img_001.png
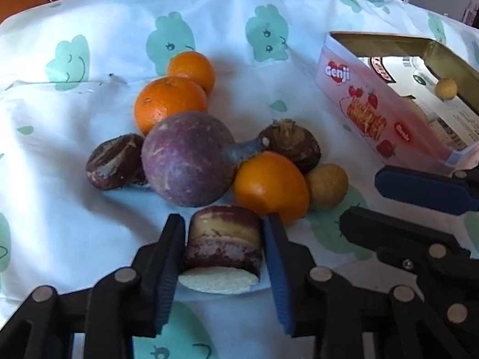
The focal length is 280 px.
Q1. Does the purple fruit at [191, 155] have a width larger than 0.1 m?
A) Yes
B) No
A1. B)

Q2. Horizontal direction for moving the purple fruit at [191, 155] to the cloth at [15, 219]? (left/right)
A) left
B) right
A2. A)

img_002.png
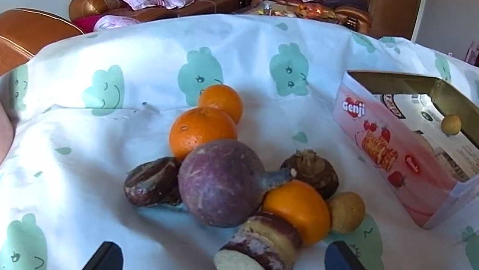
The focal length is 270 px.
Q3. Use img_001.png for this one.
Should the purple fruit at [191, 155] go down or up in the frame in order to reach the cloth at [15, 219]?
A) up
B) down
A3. B)

